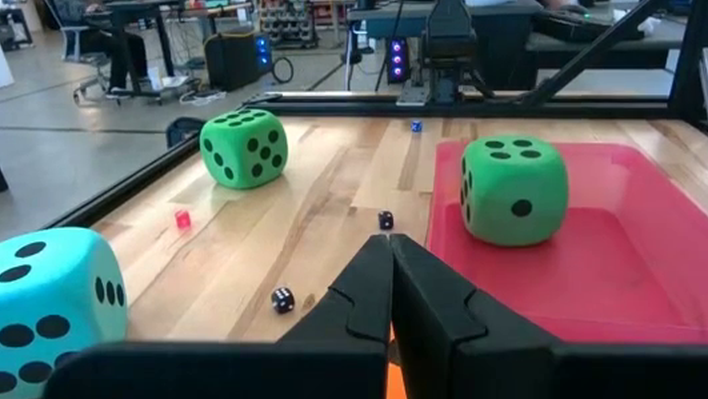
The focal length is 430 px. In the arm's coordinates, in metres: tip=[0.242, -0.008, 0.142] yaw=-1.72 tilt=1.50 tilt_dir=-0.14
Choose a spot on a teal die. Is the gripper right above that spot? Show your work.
Teal die: at (35, 311)
Spot straight below the gripper: below the picture
Offset right in the picture ~ -0.197 m
Offset up in the picture ~ 0.097 m
Picture right, in the arm's axes = (cos(yaw), sin(yaw)) = (cos(-1.72), sin(-1.72)) = (-0.149, -0.989)
Picture up, in the arm's axes = (-sin(yaw), cos(yaw)) = (0.989, -0.149)
Move = offset right * picture right + offset up * picture up = -0.197 * (-0.149, -0.989) + 0.097 * (0.989, -0.149) = (0.125, 0.180) m
Target = tip + move = (0.242, -0.008) + (0.125, 0.180) = (0.367, 0.172) m
Distance to move = sqrt(0.125**2 + 0.180**2) = 0.219 m
Lined up (within 0.02 m)? 0.219 >= 0.02, so no
